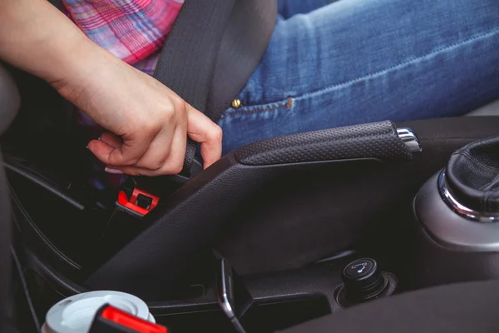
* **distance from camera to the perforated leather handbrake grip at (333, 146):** 692 mm
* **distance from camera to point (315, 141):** 693 mm
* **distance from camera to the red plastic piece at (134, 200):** 749 mm
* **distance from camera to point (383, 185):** 744 mm
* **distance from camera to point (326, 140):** 692 mm
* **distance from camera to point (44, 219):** 735 mm
